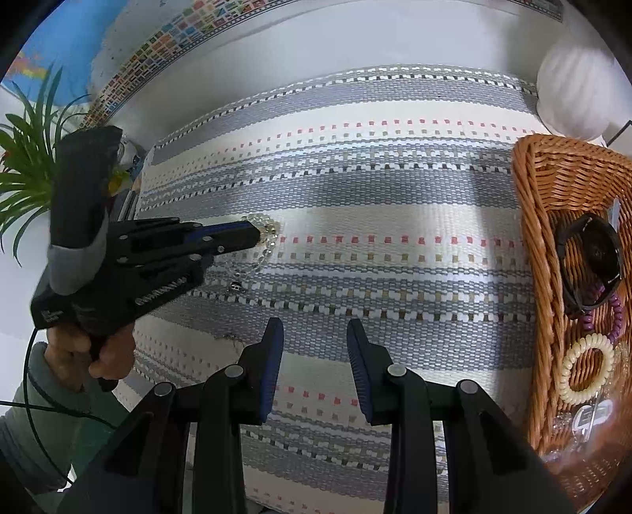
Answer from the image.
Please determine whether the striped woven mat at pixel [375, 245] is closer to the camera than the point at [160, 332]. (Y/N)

Y

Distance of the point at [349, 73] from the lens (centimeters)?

21.8 centimeters

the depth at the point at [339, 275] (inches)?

7.3 inches

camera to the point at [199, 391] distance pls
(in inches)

2.7 inches

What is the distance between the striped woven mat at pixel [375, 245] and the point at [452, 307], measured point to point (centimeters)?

7.4 centimeters

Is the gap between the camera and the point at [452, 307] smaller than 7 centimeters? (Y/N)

N

